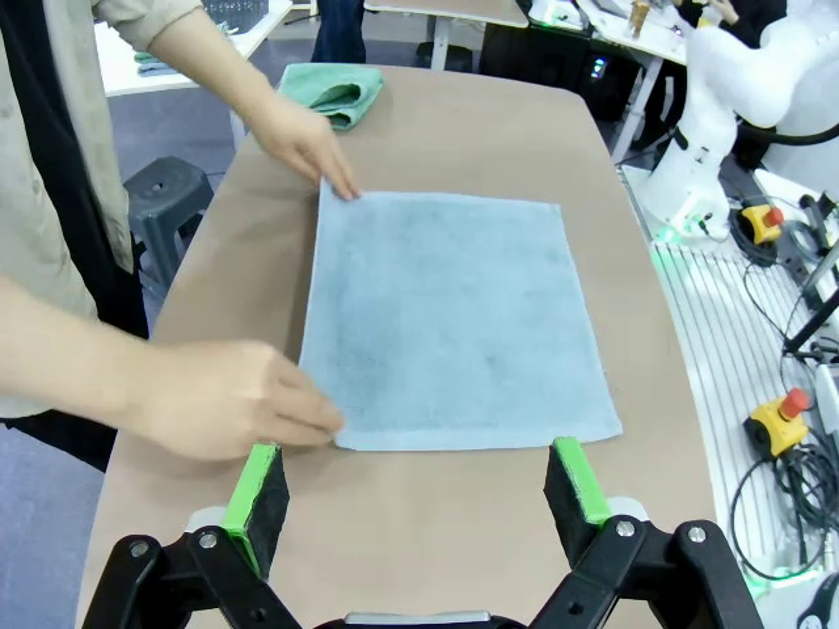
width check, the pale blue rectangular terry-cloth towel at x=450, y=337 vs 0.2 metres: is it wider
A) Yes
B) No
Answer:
A)
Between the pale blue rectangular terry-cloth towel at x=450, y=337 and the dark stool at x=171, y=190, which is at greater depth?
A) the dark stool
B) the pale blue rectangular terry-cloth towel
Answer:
A)
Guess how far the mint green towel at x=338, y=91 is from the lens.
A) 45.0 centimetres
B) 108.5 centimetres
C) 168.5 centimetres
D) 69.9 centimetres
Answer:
D)
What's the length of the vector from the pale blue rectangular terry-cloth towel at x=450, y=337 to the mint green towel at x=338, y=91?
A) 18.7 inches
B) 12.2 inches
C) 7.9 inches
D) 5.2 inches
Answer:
A)
